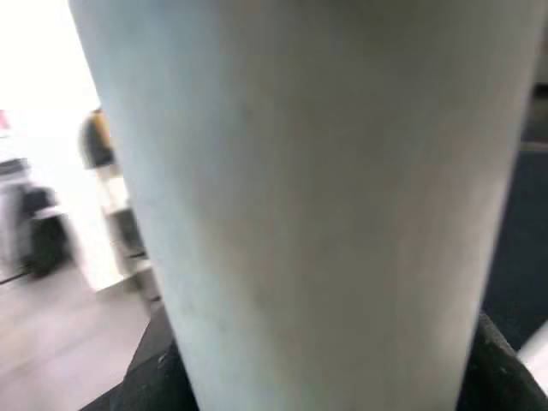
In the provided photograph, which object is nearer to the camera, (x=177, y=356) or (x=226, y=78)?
(x=226, y=78)

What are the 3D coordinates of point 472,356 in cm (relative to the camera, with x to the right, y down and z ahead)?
(3.7, 2.8, 6.4)

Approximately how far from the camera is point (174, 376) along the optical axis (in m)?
0.06

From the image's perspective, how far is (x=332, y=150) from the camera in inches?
1.61

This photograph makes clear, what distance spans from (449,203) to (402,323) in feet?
0.06

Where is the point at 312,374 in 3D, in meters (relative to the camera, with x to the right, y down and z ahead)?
(0.006, 0.027, 0.054)

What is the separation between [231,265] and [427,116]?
31 millimetres

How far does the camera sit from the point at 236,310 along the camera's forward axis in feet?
0.17

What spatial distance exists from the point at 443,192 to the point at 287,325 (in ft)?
0.09

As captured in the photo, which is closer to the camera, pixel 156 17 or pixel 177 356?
pixel 156 17

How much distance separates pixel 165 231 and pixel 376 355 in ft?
0.12

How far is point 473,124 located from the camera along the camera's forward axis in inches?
1.68

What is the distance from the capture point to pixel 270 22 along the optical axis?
3.6 centimetres

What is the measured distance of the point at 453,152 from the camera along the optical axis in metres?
0.04

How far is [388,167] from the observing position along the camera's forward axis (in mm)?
42

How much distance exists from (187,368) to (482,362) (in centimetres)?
5.4

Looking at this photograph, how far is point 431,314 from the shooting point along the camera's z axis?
0.172 feet

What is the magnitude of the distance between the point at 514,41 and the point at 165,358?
0.07m

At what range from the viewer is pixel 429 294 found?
0.166 ft

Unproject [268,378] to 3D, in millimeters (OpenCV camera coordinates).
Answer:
(-1, 28, 55)
